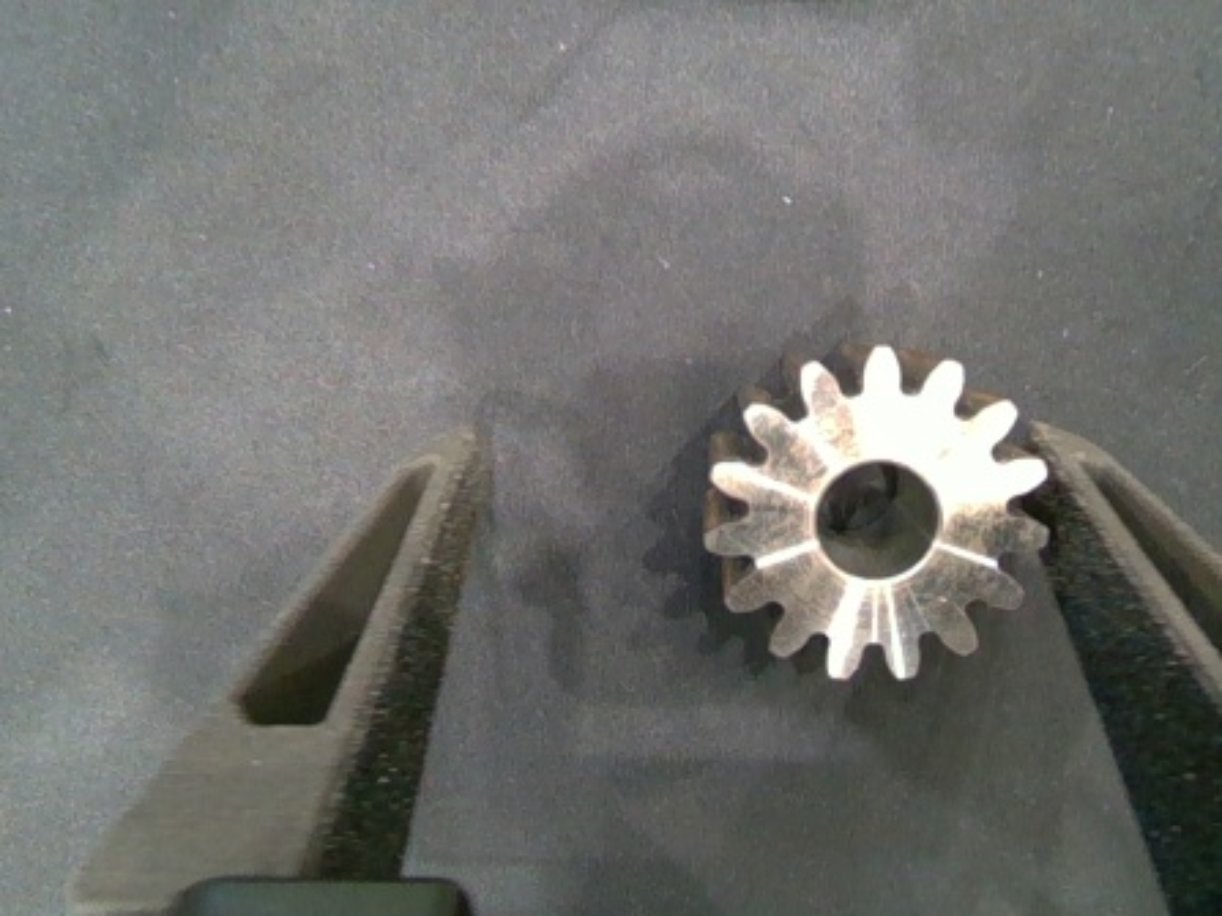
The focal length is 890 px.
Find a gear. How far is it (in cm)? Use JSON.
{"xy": [870, 529], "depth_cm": 11.5}
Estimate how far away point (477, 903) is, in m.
0.149
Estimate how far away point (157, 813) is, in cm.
6.9
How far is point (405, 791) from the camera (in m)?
0.089
